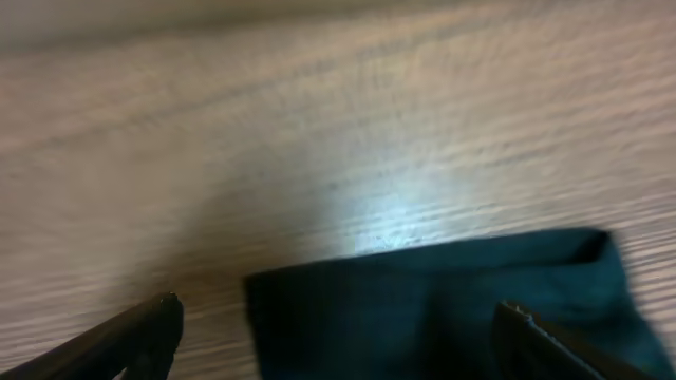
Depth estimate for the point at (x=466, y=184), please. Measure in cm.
I'd estimate 14.7 cm.
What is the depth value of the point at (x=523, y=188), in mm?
That's 148 mm.
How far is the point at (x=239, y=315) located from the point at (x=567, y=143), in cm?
Around 16.0 cm, point to point.
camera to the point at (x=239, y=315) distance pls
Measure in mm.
Around 133 mm.
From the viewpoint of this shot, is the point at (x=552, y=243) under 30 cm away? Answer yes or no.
yes
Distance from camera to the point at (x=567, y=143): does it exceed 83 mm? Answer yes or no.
yes
